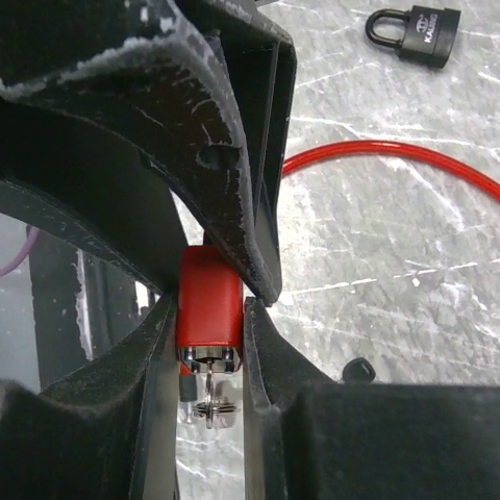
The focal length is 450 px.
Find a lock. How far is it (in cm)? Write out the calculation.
Position in the image: (424, 46)
Edge pixels: (366, 21), (453, 40)
Span in the image = sqrt((453 - 366)^2 + (40 - 21)^2) = 89 px
Physical span ≈ 8.8 cm
Depth = focal length * physical span / span in the image = 450 * 8.8 / 89 = 44.5 cm
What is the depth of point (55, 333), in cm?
44.9
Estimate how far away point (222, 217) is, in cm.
10.5
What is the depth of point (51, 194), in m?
0.096
